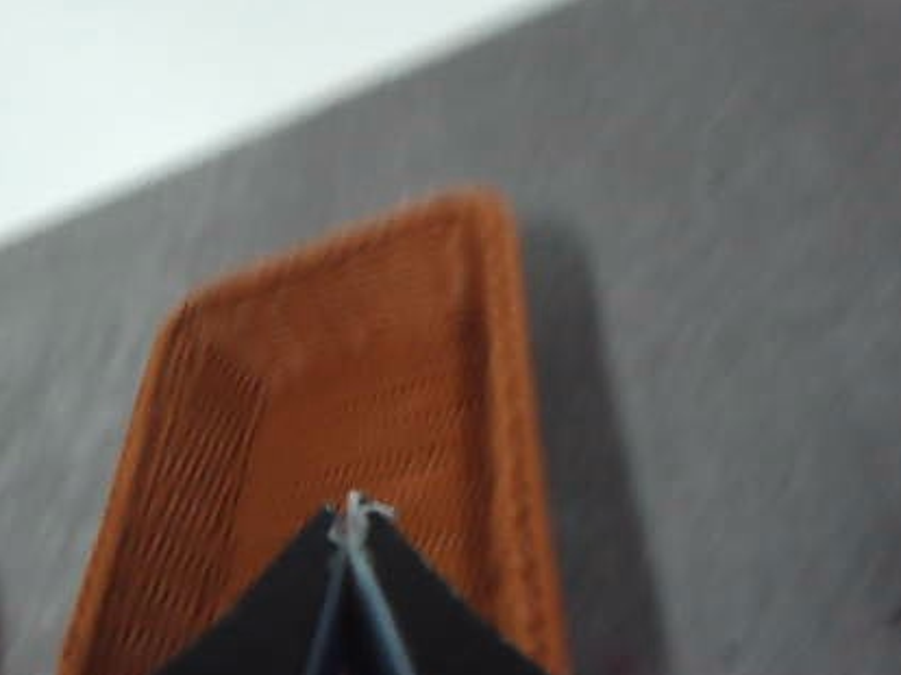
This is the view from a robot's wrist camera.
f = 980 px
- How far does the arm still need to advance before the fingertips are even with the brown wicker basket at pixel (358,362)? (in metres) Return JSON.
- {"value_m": 0.340}
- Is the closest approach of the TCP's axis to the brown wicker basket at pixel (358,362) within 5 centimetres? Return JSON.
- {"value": false}
